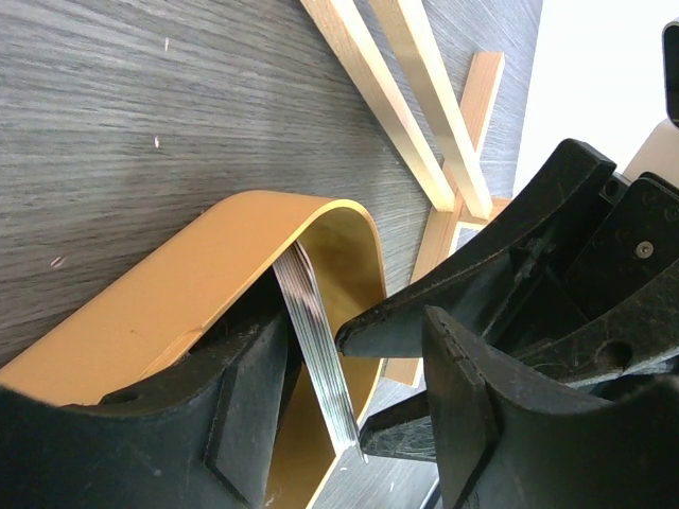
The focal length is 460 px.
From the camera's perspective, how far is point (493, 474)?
0.068 m

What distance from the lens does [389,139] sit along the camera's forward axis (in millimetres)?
265

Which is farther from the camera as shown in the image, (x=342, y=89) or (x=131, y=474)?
(x=342, y=89)

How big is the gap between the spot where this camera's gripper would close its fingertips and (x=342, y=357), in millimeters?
46

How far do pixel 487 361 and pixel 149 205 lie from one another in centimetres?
10.2

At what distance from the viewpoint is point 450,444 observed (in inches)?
3.87

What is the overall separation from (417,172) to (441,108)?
0.084 metres

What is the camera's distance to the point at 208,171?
153 millimetres

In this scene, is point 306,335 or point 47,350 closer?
point 47,350

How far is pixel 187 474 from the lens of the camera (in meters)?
0.064

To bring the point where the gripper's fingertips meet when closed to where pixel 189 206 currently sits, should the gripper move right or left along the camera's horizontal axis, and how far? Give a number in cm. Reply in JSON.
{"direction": "left", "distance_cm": 5.2}

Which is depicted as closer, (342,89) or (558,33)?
(342,89)

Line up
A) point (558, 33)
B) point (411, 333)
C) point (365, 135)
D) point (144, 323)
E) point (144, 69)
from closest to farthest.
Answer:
point (144, 323) < point (144, 69) < point (411, 333) < point (365, 135) < point (558, 33)

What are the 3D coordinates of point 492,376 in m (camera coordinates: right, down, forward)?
(0.028, 0.022, 0.083)

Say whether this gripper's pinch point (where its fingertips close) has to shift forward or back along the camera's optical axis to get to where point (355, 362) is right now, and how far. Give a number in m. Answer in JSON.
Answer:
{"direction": "forward", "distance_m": 0.040}

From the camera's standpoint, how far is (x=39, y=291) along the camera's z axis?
0.113 m

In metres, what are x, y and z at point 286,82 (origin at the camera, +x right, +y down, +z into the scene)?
(-0.020, -0.066, 0.177)

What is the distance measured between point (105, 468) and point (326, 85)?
179 millimetres

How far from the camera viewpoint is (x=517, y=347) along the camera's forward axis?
19.0 cm

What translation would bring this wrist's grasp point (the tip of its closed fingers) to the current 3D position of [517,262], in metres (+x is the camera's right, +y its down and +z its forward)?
(0.063, -0.016, 0.022)

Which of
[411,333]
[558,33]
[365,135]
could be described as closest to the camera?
[411,333]

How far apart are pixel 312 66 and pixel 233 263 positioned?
0.356ft

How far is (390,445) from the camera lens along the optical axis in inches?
5.63

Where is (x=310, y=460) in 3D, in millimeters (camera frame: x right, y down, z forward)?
(-11, 78, 173)

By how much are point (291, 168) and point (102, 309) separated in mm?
99

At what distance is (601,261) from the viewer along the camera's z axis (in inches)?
6.38

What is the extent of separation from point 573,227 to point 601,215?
0.037 ft
